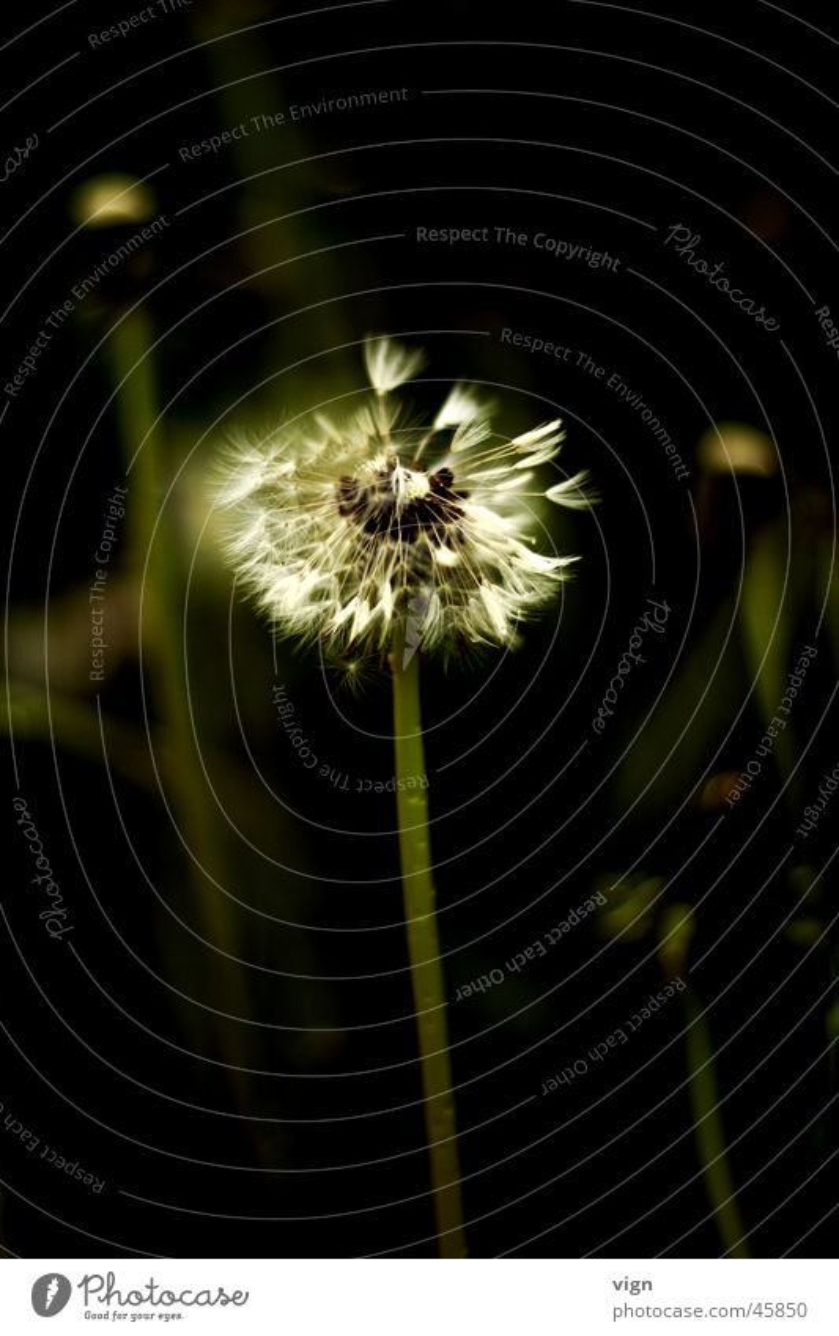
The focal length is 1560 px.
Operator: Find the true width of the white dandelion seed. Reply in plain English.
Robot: 4.3 centimeters wide.
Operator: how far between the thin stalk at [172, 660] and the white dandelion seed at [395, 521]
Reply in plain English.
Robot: Somewhere around 4.7 centimeters.
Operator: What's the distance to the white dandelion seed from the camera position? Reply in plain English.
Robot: It's 18.3 centimeters away.
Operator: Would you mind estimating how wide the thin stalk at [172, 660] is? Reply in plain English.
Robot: That'd be about 0.4 centimeters.
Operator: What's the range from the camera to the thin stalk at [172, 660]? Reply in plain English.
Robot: Around 21.5 centimeters.
